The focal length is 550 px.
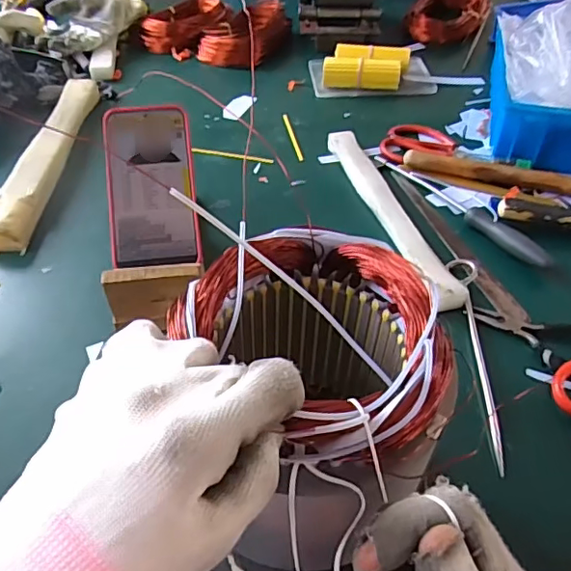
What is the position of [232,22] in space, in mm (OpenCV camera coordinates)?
(-89, -443, 924)

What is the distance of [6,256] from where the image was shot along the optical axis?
1.788 feet

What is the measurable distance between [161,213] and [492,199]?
0.358 m

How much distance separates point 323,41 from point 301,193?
1.280 feet

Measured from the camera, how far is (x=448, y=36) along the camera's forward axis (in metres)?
0.914

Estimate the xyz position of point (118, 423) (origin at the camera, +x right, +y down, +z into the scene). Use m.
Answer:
(-0.056, 0.046, 0.183)

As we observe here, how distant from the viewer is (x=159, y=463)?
172 millimetres

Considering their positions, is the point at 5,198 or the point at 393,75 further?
the point at 393,75

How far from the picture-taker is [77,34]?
0.834 m

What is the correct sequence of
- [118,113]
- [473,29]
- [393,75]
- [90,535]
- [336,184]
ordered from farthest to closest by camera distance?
1. [473,29]
2. [393,75]
3. [336,184]
4. [118,113]
5. [90,535]

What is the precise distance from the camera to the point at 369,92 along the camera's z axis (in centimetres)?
79.8

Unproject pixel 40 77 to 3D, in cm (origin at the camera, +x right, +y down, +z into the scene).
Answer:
(-33.7, -28.5, 75.2)

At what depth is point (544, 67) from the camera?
1.972 ft

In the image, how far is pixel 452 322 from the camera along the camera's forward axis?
494 millimetres

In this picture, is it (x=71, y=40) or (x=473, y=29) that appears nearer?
(x=71, y=40)

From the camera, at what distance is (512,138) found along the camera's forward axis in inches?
24.97

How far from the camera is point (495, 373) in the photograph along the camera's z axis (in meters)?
0.455

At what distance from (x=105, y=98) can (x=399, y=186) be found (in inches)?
17.18

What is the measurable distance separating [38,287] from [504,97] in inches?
21.89

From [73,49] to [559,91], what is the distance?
0.675 metres

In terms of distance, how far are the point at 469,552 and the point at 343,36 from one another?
0.852 m

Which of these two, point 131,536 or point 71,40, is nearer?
point 131,536

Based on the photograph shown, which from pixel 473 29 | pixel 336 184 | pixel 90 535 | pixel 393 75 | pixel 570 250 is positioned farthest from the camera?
pixel 473 29
